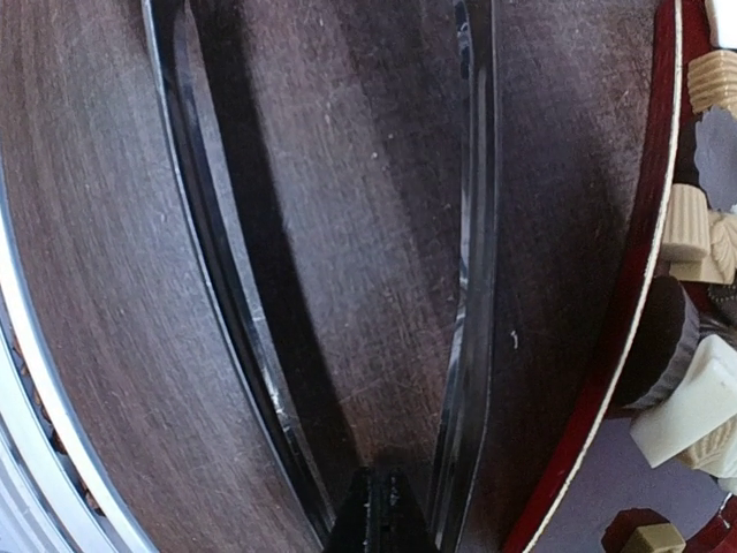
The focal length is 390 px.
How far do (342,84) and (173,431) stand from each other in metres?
0.106

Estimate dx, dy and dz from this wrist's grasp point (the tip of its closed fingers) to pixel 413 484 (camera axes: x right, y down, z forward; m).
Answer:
(0.010, 0.006, 0.008)

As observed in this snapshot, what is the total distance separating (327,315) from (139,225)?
5.6 cm

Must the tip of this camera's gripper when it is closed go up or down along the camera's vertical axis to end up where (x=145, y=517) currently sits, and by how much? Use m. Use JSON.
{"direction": "down", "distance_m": 0.029}

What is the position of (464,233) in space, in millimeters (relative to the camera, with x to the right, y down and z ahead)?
(22, -10, 95)

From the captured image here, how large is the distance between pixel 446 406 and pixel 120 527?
124 millimetres

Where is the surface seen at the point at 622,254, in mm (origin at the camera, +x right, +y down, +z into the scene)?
(71, -6, 97)

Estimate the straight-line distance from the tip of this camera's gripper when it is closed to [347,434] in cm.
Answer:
1.6

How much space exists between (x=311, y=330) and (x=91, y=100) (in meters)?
0.094

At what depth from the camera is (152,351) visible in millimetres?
94

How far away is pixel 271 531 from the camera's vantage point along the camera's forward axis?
0.331ft

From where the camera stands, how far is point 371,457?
0.099m

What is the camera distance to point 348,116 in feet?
0.297

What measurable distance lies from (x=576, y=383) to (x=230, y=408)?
0.097 metres

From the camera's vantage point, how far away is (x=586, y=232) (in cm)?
9.6

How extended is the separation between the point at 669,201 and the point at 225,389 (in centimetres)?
12.4

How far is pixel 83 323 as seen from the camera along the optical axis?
0.092 meters

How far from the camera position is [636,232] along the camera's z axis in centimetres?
9.0

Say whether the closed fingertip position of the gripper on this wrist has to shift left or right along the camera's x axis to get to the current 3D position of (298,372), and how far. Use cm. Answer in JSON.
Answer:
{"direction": "left", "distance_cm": 2.1}

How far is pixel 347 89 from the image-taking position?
9.0 cm

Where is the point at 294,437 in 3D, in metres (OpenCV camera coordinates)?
(-0.022, 0.044, 0.098)

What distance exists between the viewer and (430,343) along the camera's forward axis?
97 mm
